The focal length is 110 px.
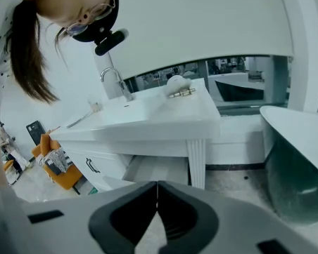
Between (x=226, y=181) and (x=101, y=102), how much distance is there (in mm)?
1304

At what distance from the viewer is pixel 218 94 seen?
1.639 metres

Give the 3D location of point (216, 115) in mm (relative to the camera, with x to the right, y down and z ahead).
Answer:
(121, -23, 209)

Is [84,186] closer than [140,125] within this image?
No

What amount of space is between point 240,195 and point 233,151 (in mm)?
364

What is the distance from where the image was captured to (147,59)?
764 millimetres

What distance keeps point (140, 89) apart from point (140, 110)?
84.2 cm

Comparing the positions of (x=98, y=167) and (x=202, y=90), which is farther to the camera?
(x=98, y=167)

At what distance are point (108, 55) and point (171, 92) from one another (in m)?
0.786

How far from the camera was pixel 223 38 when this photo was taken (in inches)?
20.89

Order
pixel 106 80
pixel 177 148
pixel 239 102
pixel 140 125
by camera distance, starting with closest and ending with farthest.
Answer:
pixel 140 125 → pixel 177 148 → pixel 106 80 → pixel 239 102

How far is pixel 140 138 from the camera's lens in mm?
274

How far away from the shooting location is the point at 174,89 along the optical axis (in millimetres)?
522

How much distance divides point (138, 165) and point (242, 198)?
828 mm

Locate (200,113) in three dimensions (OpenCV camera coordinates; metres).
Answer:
(0.098, -0.033, 0.243)

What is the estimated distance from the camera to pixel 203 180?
337mm

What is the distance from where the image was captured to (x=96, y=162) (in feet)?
1.780

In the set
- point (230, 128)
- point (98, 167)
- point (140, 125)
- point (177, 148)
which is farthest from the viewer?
point (230, 128)

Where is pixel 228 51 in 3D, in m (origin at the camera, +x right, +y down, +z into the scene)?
(0.478, -0.526, 0.563)

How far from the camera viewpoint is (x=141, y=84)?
1.337 m

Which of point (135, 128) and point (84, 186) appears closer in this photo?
point (135, 128)

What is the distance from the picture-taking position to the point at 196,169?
12.42 inches

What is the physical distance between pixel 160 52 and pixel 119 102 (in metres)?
0.497
